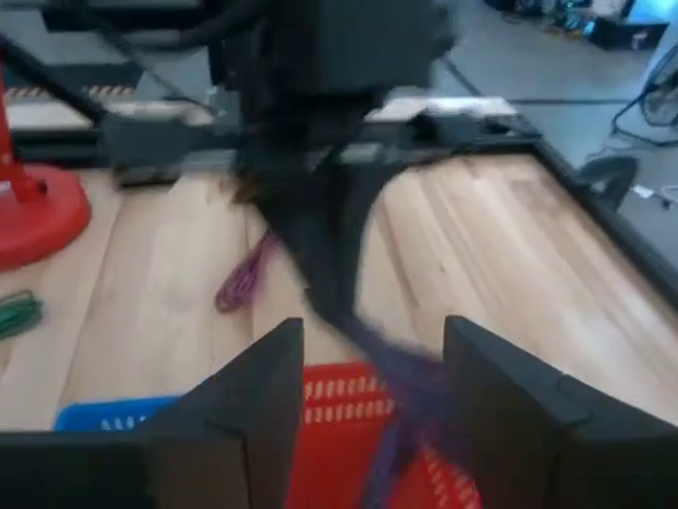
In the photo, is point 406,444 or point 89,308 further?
point 89,308

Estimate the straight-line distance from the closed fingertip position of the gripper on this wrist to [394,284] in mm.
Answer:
323

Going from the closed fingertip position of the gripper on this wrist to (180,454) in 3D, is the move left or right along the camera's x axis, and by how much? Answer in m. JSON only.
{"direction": "left", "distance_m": 0.023}

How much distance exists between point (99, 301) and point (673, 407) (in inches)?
18.53

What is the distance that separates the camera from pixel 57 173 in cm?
47.9

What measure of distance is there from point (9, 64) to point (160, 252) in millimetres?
239

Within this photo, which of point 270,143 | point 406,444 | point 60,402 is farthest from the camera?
point 60,402

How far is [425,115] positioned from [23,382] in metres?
0.334

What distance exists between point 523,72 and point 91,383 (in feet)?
11.732

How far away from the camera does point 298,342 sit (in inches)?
3.60

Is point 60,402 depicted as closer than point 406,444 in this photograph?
No

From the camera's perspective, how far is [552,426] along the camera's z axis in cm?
6.4

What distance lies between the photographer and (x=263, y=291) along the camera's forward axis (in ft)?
1.350

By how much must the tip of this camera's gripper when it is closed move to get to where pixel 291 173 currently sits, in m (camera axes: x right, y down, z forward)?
(-0.029, -0.054, 0.087)

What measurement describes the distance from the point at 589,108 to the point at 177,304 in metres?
3.171

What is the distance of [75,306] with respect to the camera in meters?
0.385

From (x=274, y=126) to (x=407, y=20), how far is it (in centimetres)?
6.9

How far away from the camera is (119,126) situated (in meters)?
0.162

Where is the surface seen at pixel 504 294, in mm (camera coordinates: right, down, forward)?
(155, 38, 429)

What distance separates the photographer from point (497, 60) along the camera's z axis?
3435 mm

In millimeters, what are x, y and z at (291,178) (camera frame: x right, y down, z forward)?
(-20, -33, 198)

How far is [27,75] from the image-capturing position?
1.493 feet

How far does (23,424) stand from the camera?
30.5cm

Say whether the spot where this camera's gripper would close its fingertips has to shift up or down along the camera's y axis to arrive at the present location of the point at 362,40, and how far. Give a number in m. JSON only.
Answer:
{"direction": "up", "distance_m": 0.092}

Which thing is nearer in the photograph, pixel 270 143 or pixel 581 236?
pixel 270 143

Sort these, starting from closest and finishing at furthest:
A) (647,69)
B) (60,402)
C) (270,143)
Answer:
(270,143)
(60,402)
(647,69)

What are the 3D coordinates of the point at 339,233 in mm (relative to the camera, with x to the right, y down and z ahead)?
(0, -10, 216)
